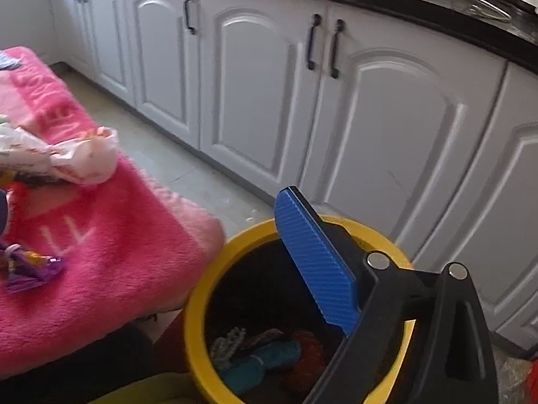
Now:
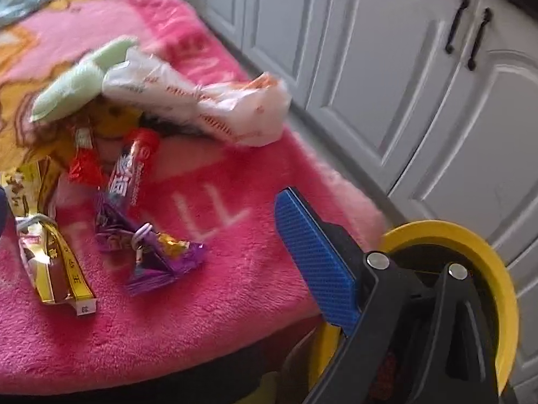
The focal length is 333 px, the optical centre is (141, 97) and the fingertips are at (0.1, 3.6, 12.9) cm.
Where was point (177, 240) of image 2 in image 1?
[41, 255]
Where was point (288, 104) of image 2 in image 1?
[113, 148]
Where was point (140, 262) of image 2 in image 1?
[13, 271]
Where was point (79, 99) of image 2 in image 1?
out of view
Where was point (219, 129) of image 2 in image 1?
[68, 175]
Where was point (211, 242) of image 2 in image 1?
[68, 255]
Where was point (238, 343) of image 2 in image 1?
[99, 325]
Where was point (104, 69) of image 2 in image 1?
out of view
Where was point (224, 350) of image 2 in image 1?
[91, 331]
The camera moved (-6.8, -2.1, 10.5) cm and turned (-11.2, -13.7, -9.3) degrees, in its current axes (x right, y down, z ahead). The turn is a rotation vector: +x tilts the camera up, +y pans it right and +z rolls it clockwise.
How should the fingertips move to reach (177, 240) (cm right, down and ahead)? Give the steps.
Same point in image 1: (41, 255)
Lens distortion: too large to triangulate
Estimated depth ≈ 22.0 cm
Right of the camera ≈ 2.6 cm
Down from the camera ≈ 10.1 cm
Offset = (right, down, depth) - fingertips = (2.6, 10.1, 22.0) - (0.1, 3.6, 12.9) = (2.5, 6.5, 9.1) cm
Between the fingers? no
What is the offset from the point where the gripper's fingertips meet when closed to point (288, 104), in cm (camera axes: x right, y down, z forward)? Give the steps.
Same point in image 1: (113, 148)
Lens distortion: too large to triangulate
Estimated depth ≈ 25.9 cm
Right of the camera ≈ 12.3 cm
Down from the camera ≈ 0.6 cm
Offset = (right, down, depth) - fingertips = (12.3, 0.6, 25.9) - (0.1, 3.6, 12.9) = (12.2, -3.0, 13.0) cm
Between the fingers? no
